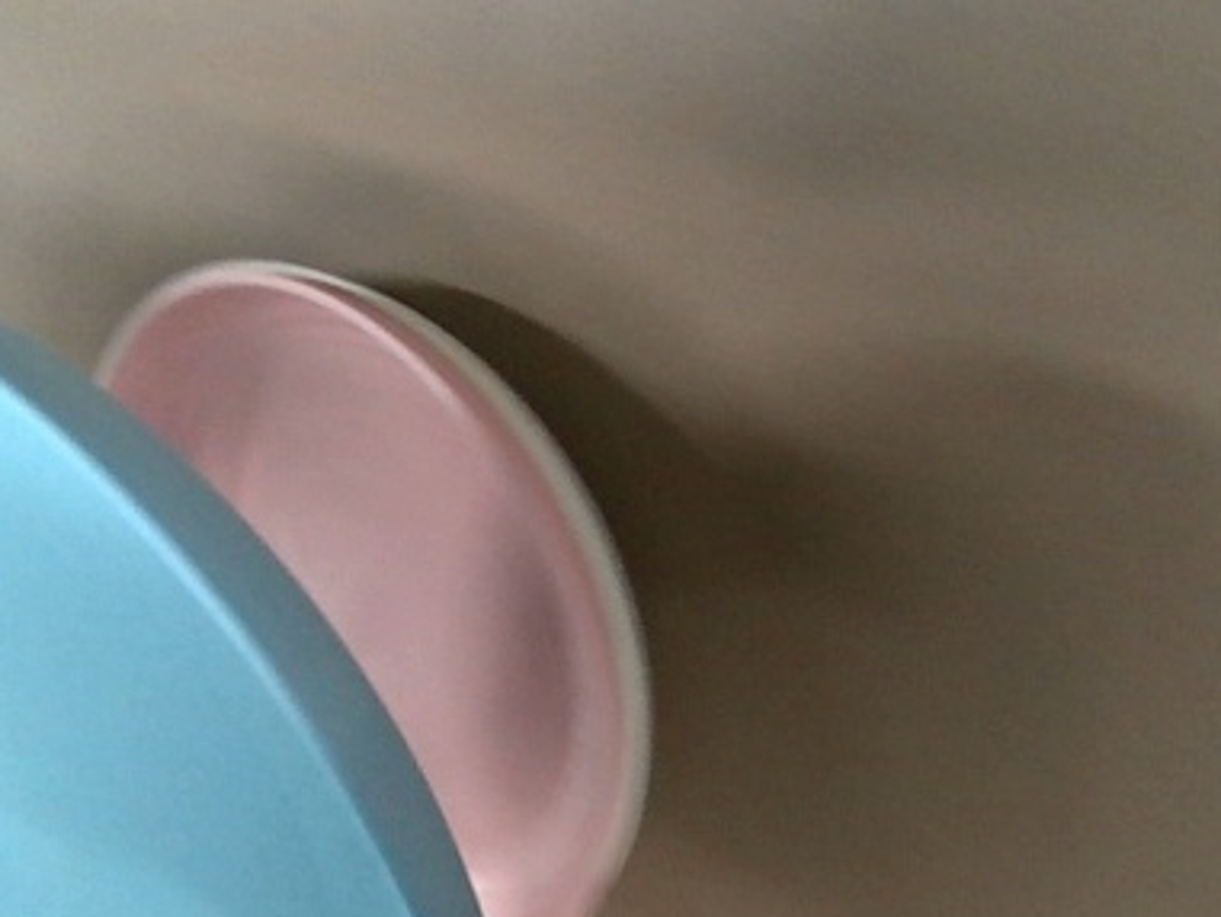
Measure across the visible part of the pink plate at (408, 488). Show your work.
Actual size ≈ 16.8 cm
Opposite edges: (227, 263), (626, 852)
Size in pixels = √((626 − 227)² + (852 − 263)²) = 711 px
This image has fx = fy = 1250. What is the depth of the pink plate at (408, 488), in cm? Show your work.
Distance from the camera = focal length × actual size ÷ size in pixels = 1250 × 16.8 ÷ 711 = 29.5 cm
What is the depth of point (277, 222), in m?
0.32
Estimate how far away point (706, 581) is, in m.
0.29
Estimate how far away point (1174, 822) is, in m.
0.25
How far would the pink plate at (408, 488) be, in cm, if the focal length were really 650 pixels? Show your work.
Distance from the camera = focal length × actual size ÷ size in pixels = 650 × 16.8 ÷ 711 = 15.4 cm
